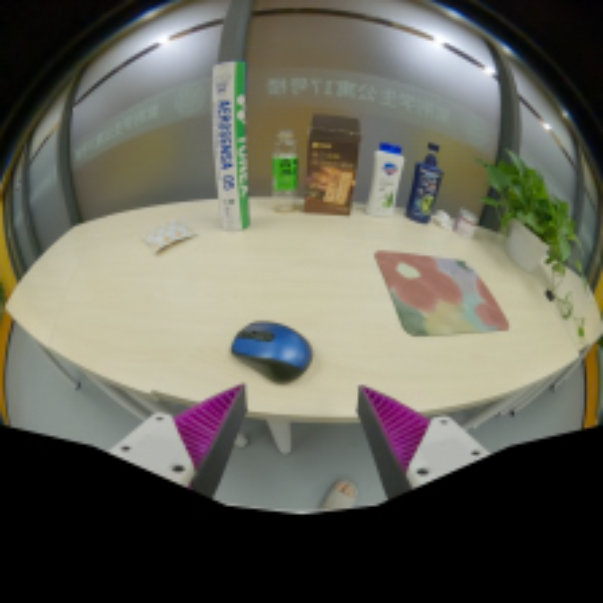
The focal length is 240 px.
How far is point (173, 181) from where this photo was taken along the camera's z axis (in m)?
0.694

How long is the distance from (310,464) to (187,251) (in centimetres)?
86.0

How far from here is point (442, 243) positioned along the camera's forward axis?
0.504m

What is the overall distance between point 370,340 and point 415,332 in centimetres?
7.2

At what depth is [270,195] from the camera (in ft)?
2.421

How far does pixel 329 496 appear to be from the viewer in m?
0.589

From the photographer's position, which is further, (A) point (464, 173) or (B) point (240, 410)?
(A) point (464, 173)

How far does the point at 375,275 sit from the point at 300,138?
0.520 m

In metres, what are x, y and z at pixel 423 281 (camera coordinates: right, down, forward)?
(0.219, -0.035, 0.383)

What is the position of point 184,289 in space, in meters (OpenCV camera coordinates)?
(-0.191, -0.018, 0.349)

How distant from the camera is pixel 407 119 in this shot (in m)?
0.512

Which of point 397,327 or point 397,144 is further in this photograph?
point 397,144

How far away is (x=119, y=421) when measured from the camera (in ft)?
2.569

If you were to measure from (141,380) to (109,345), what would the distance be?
9.9 cm

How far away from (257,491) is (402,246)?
0.960 metres

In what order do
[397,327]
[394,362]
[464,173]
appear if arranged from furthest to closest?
[464,173]
[397,327]
[394,362]

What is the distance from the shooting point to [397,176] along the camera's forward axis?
1.609ft

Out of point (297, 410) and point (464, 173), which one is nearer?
point (297, 410)

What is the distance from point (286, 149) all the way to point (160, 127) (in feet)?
1.797

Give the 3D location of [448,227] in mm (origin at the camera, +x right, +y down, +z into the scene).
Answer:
(430, -215, 571)

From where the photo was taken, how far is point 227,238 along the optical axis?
46.8 centimetres

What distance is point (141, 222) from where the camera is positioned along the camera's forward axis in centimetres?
56.0

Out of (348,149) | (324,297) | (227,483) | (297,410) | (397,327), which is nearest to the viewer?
(297,410)
